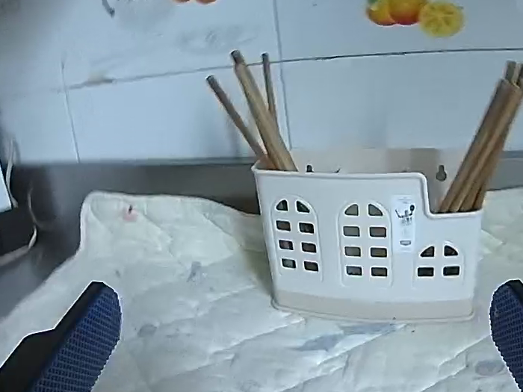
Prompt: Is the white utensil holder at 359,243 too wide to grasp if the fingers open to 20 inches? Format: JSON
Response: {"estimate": false}

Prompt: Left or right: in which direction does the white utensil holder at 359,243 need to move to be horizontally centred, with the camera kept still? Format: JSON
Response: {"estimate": "left"}

